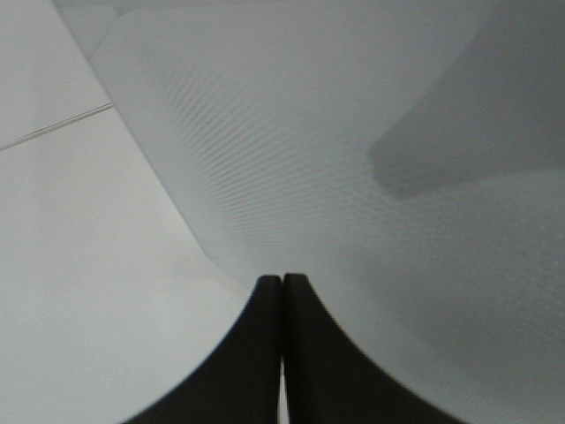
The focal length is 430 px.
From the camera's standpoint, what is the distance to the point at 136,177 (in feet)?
1.32

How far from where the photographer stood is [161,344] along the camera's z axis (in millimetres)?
301

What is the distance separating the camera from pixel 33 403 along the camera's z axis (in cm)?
29.1

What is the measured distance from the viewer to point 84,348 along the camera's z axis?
0.31m

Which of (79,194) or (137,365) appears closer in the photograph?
(137,365)

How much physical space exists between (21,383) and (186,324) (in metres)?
0.12

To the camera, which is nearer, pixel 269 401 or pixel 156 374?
pixel 269 401

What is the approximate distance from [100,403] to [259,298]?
9.49 inches

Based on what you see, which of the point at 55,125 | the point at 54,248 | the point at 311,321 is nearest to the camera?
the point at 311,321

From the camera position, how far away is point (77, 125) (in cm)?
46.6

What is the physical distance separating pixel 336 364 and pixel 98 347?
28.1cm

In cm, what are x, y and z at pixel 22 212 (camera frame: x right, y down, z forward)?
(-23.6, 1.8, 40.1)

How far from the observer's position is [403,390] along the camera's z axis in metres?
0.07

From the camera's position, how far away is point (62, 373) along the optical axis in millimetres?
300

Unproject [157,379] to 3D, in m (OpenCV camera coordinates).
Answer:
(-0.080, 0.122, 0.286)

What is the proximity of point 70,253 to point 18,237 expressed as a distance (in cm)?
6.0

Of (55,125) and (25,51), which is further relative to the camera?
(25,51)

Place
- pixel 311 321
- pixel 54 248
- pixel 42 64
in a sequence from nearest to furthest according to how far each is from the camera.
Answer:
pixel 311 321 < pixel 54 248 < pixel 42 64

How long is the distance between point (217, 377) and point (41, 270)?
342mm

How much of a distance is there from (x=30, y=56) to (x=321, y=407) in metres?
0.63

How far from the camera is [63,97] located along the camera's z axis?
1.624 feet

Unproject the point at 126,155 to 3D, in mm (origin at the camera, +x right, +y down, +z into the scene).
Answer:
(-150, -37, 424)

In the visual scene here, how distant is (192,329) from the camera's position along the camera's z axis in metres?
0.30
